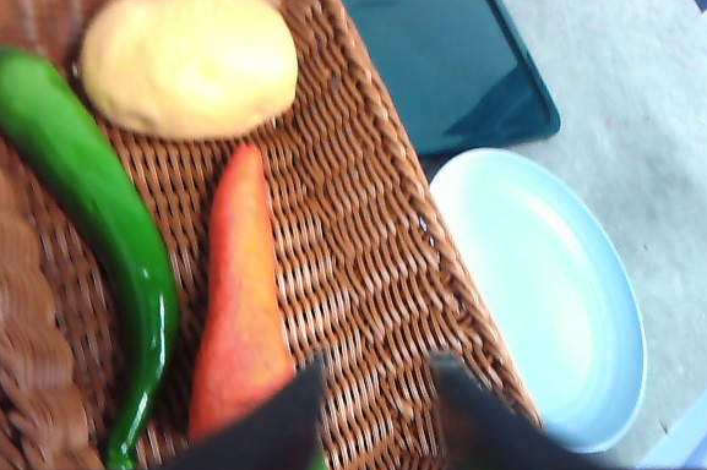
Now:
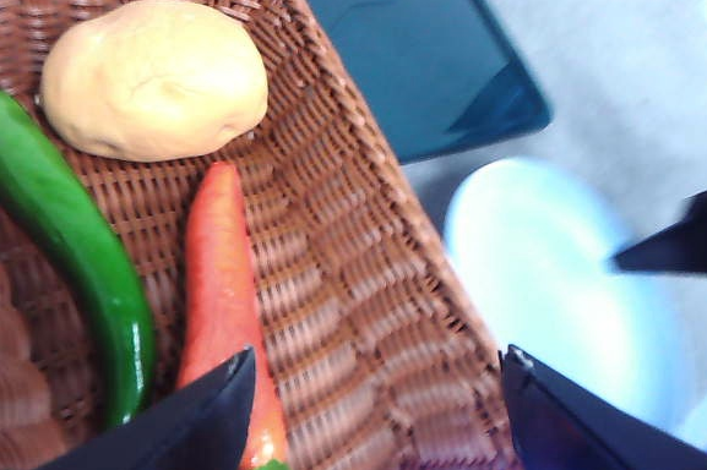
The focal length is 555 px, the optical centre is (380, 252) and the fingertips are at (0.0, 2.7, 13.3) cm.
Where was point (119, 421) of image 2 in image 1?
[139, 394]
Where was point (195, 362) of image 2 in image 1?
[218, 340]
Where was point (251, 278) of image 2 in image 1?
[272, 261]
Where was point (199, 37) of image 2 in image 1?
[237, 19]
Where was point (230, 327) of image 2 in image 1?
[253, 307]
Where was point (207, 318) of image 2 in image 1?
[231, 297]
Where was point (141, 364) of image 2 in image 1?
[164, 338]
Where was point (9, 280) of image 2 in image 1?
[38, 246]
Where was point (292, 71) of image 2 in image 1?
[319, 61]
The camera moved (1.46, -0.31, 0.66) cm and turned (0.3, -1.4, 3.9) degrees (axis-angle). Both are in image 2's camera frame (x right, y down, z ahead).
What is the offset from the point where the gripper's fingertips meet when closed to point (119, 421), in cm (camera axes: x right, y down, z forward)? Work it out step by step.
Match in image 1: (139, 394)
Lens distortion: small
Corrected for the turn = (139, 394) rotated by (-0.3, 1.4, -3.9) degrees = (165, 411)
Disparity in x = 165 - 119 = 46 px
Pixels from centre = 165 - 380 = -215 px
Depth = (focal length × move right - pixels from centre × move ahead) / disparity = (555 × 1.46 - (-215) × 0.66) / 46 = (810.3 - (-141.9)) / 46 = 952.2 / 46 = 20.7 cm
Right of the camera = (x - centre x) × depth / focal length = (119 - 380) × 20.7 / 555 = -9.7 cm
Down from the camera = (y - centre y) × depth / focal length = (421 - 252) × 20.7 / 555 = 6.3 cm
Offset = (right, down, depth) - fingertips = (-9.7, 6.3, 20.7) - (0.0, 2.7, 13.3) = (-9.7, 3.6, 7.4) cm
Between the fingers? no
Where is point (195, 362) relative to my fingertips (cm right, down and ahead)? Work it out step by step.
Match in image 1: (218, 340)
Lens distortion: small
Corrected for the turn = (218, 340) rotated by (-0.3, 1.4, -3.9) degrees = (239, 353)
Disparity in x = 239 - 195 = 44 px
Pixels from centre = 239 - 380 = -141 px
Depth = (focal length × move right - pixels from centre × move ahead) / disparity = (555 × 1.46 - (-141) × 0.66) / 44 = (810.3 - (-93.06)) / 44 = 903.36 / 44 = 20.5 cm
Right of the camera = (x - centre x) × depth / focal length = (195 - 380) × 20.5 / 555 = -6.8 cm
Down from the camera = (y - centre y) × depth / focal length = (362 - 252) × 20.5 / 555 = 4.1 cm
Offset = (right, down, depth) - fingertips = (-6.8, 4.1, 20.5) - (0.0, 2.7, 13.3) = (-6.8, 1.4, 7.2) cm
Between the fingers? no
